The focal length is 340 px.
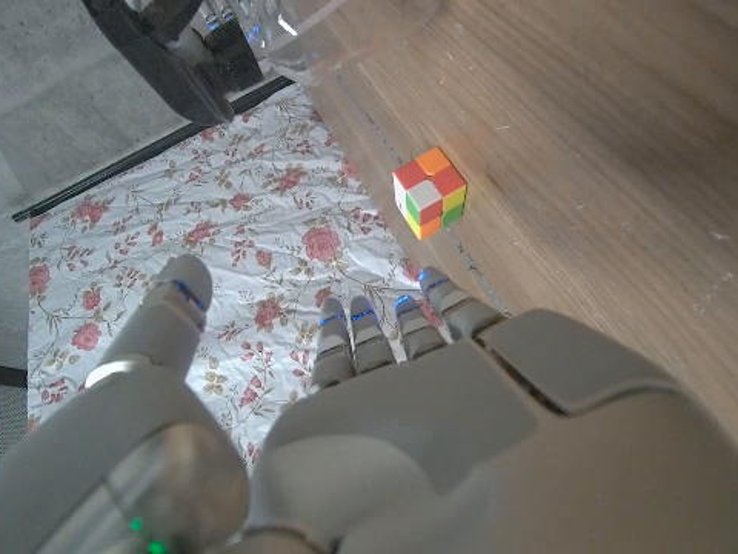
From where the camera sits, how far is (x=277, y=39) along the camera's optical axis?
7.92 inches

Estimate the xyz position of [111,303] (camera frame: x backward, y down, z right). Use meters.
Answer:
(-0.757, 0.056, -0.571)

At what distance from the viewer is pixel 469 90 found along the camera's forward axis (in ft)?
0.796

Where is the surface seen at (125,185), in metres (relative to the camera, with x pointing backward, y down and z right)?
(-0.941, -0.229, -0.666)

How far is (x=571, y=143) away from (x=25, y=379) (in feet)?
6.534

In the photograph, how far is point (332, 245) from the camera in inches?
28.67

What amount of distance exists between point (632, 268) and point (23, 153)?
1.303m

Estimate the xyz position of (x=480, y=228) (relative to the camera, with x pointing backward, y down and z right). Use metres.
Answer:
(-0.326, -0.041, 0.105)

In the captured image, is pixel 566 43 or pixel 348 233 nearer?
pixel 566 43

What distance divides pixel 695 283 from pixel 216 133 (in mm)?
1046

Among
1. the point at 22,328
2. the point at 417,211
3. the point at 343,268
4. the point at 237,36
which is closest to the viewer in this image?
the point at 237,36

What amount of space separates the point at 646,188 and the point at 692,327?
6.6cm

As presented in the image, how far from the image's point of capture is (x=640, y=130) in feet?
0.476

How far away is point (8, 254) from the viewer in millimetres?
1080

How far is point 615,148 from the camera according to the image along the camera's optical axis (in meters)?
0.160

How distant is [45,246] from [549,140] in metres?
1.174

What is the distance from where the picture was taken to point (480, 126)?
24.9 cm

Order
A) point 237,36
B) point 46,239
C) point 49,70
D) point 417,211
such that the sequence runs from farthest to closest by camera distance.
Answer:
point 46,239 > point 49,70 > point 417,211 > point 237,36

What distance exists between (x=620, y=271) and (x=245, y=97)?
3.451 ft

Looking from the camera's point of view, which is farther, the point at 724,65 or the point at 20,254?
the point at 20,254

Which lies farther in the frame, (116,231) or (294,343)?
(116,231)

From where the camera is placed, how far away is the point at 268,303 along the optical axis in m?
0.701

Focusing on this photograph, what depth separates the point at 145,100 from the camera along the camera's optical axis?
932mm
